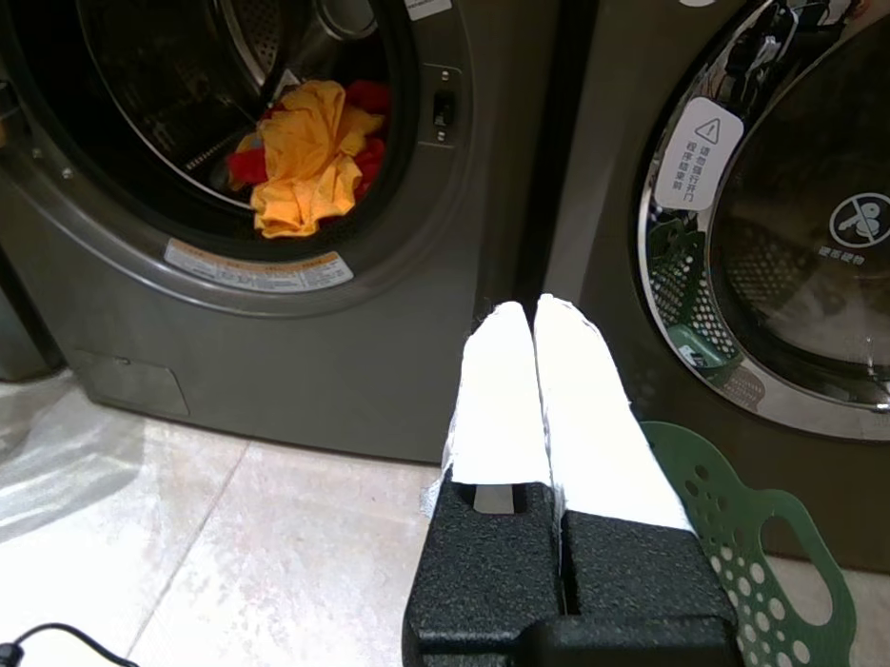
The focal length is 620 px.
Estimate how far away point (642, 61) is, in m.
0.497
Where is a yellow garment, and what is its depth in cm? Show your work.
Pixel: (314, 131)
Edge pixels: (282, 235), (334, 82)
Apparent span = √((334 − 282)² + (235 − 82)²) = 162 px
Physical span ≈ 20.1 cm
Depth = focal length × physical span / apparent span = 620 × 20.1 / 162 = 76.9 cm
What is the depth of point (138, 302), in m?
0.805
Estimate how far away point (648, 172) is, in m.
0.554
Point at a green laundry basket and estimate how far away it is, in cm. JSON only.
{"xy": [784, 643], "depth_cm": 57.5}
